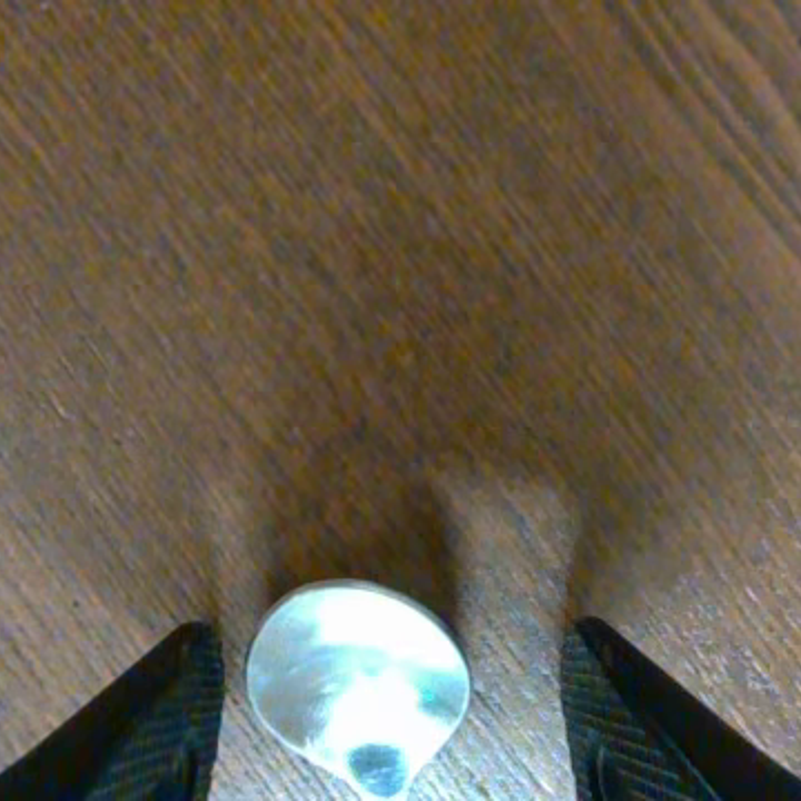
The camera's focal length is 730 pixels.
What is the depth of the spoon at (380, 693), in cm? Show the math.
Physical size ~ 2.8 cm
Edges: (268, 617), (448, 740)
Apparent size = sqrt((448 - 268)**2 + (740 - 617)**2) = 218 px
Depth = focal length * physical size / apparent size = 730 * 2.8 / 218 = 9.4 cm
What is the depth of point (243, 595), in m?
0.098
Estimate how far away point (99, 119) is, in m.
0.091
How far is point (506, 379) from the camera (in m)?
0.095
